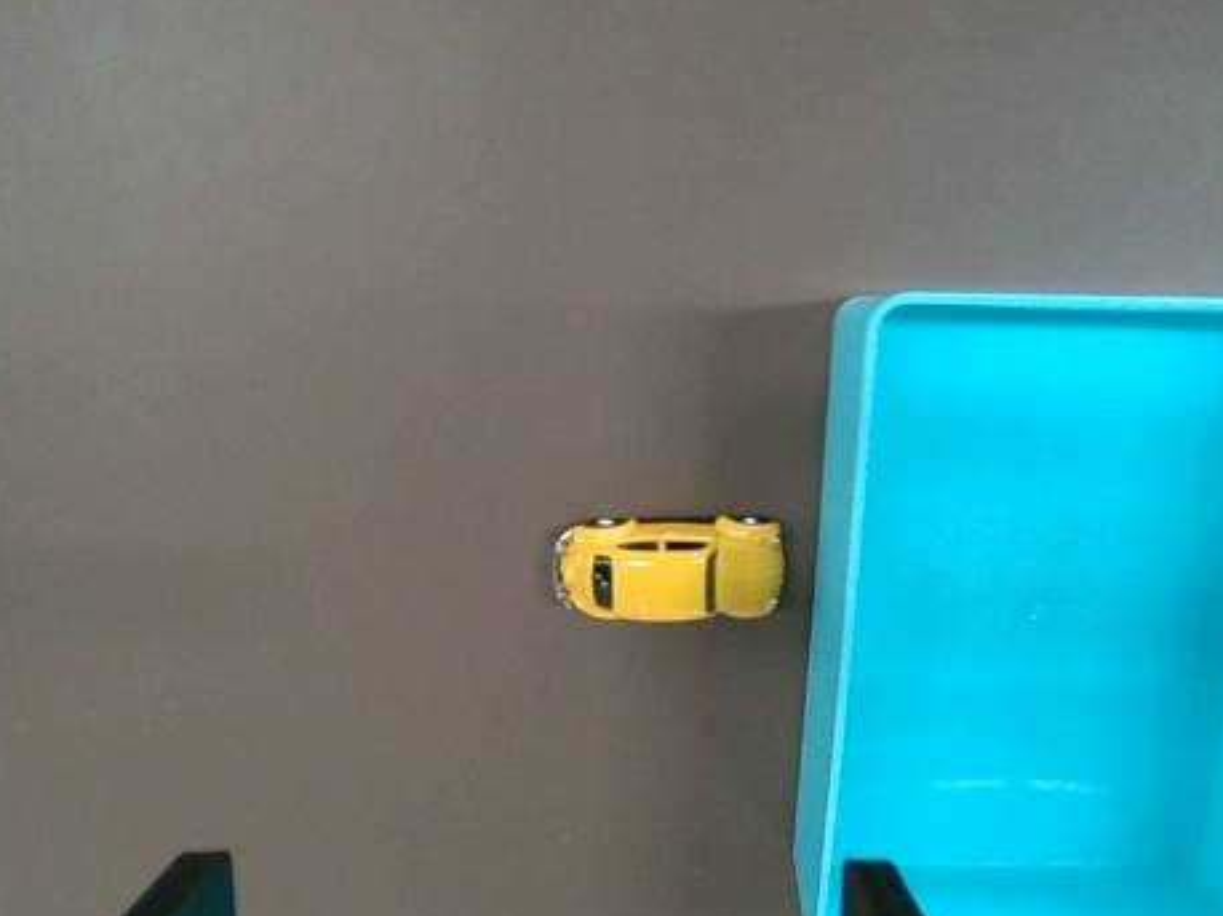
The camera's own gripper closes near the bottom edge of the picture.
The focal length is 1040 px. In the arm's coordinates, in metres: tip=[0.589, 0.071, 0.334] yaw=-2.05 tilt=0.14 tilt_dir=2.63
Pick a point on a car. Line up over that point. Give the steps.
Car: at (671, 572)
Spot straight below the gripper: (587, 454)
Error right in the picture ≈ 0.037 m
Error up in the picture ≈ -0.048 m
Picture right, in the arm's axes = (cos(yaw), sin(yaw)) = (cos(-2.05), sin(-2.05)) = (-0.461, -0.887)
Picture up, in the arm's axes = (-sin(yaw), cos(yaw)) = (0.887, -0.461)
Move = error right × picture right + error up × picture up = 0.037 × (-0.461, -0.887) + (-0.048) × (0.887, -0.461) = (-0.060, -0.011) m
Target = tip + move = (0.589, 0.071) + (-0.060, -0.011) = (0.529, 0.060) m
Distance to move = √((-0.060)² + (-0.011)²) = 0.061 m
Already lined up (within 0.02 m)? 0.061 ≥ 0.02, so no
